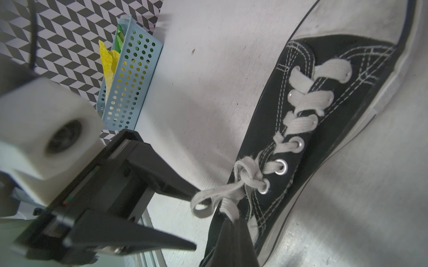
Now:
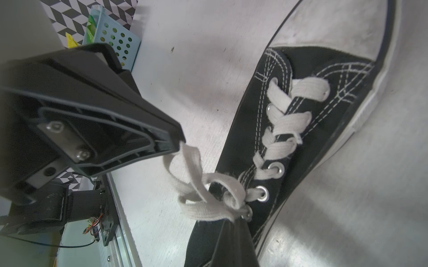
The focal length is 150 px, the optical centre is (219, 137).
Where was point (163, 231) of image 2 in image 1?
[183, 219]
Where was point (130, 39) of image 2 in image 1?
[153, 44]
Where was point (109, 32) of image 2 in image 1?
[136, 38]
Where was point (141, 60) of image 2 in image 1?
[162, 63]
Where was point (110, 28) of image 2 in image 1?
[137, 34]
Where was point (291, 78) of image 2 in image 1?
[314, 64]
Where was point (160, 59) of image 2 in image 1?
[181, 60]
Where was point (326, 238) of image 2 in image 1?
[347, 219]
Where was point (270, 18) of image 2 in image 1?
[290, 16]
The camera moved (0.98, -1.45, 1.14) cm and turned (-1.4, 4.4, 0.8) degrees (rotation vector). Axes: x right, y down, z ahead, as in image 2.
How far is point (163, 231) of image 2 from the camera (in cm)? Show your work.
In image 1: (183, 219)
Lens distortion: small, but non-square pixels can throw off triangulation
Estimated depth ≈ 21.7 cm
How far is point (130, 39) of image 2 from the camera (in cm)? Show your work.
In image 1: (153, 44)
Lens distortion: small, but non-square pixels can throw off triangulation
Estimated depth ≈ 35.2 cm
